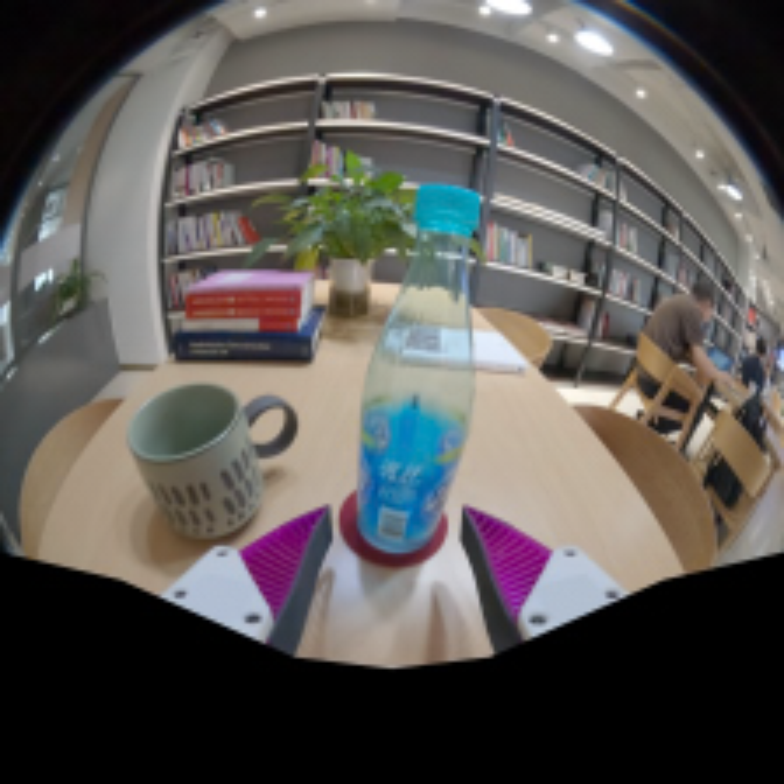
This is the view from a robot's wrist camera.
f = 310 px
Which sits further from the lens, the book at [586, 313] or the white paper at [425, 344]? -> The book
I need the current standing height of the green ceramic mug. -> 9.4cm
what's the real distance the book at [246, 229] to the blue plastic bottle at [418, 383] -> 205.7cm
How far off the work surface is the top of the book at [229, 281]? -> 12.3cm
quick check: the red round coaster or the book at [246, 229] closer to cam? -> The red round coaster
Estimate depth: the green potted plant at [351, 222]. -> 47.7cm
